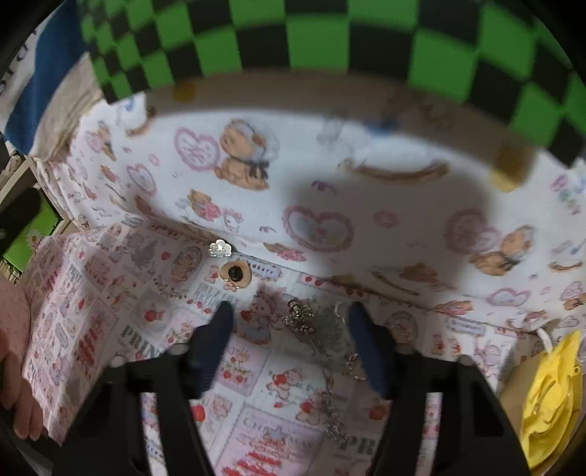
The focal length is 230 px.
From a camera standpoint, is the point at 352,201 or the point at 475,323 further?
the point at 475,323

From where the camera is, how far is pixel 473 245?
7.7 cm

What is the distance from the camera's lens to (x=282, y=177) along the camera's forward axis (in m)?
0.093

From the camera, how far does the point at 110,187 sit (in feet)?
0.561

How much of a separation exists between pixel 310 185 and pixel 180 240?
0.151 metres

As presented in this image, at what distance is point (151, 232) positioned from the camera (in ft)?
0.660

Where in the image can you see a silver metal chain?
(322, 352)

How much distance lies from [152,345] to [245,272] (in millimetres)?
92

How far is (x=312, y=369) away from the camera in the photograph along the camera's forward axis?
0.125m

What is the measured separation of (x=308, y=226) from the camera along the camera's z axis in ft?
0.363

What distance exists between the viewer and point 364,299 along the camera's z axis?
14.9 centimetres

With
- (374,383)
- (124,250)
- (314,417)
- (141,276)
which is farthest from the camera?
(124,250)

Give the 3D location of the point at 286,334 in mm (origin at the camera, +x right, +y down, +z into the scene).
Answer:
(-4, 57, 140)

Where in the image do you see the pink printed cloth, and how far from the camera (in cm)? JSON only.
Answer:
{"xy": [256, 385], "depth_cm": 11.9}

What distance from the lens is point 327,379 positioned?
0.397 feet

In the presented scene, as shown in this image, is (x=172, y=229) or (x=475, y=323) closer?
(x=475, y=323)

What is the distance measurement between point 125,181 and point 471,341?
1.007ft

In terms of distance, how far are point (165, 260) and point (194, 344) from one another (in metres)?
0.127

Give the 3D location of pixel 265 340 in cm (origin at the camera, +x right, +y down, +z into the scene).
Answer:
(-1.7, 6.1, 13.7)
